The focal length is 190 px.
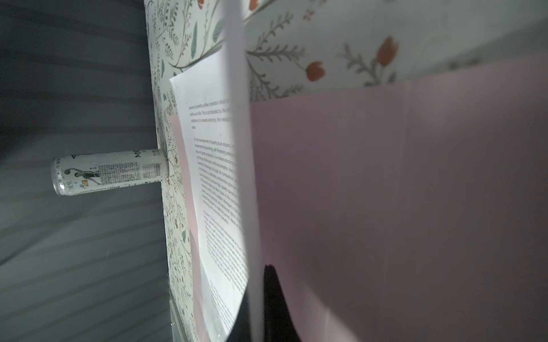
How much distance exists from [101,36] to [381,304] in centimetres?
53.6

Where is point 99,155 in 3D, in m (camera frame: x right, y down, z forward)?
(-0.255, -0.015, 0.297)

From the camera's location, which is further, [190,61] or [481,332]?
[190,61]

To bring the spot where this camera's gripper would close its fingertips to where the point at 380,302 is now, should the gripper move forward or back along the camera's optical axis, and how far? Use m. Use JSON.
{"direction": "back", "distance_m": 0.026}

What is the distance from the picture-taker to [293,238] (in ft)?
0.332

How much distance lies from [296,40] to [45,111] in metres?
0.478

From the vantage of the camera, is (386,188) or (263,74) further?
(263,74)

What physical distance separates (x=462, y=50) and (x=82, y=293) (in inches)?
26.74

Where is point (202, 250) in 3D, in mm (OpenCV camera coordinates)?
(-76, 98, 238)

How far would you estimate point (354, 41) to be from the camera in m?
0.067

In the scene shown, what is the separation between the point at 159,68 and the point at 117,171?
0.550ft

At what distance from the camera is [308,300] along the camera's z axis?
3.83 inches

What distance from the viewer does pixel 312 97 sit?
0.271 ft

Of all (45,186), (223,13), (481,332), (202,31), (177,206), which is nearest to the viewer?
(481,332)

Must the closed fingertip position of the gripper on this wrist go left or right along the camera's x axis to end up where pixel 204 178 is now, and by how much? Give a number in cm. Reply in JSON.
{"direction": "left", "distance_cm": 6.2}

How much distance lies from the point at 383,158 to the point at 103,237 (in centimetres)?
57.4

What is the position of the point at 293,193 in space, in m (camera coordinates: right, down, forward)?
(0.015, 0.013, 0.097)

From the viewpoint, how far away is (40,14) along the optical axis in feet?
1.031

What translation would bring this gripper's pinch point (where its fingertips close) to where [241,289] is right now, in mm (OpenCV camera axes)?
(-18, 47, 67)

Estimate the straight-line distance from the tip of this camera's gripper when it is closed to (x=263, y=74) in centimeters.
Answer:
10.0

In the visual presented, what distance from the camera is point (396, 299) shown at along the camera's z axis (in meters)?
0.064

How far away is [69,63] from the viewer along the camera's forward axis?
345 millimetres

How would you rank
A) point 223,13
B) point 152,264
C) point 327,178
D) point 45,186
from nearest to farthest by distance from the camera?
1. point 327,178
2. point 223,13
3. point 45,186
4. point 152,264

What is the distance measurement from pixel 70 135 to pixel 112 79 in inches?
5.07

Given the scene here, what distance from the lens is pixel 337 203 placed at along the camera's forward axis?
0.256ft

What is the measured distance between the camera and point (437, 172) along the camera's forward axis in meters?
0.052

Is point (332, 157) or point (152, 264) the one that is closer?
point (332, 157)
